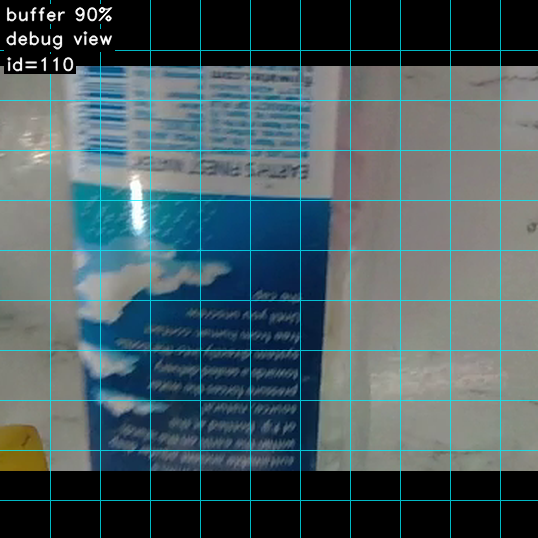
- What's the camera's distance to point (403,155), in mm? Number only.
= 130
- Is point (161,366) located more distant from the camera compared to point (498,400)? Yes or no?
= no
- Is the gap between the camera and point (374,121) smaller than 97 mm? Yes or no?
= no
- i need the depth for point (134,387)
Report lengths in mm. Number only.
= 97
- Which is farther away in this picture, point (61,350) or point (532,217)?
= point (61,350)
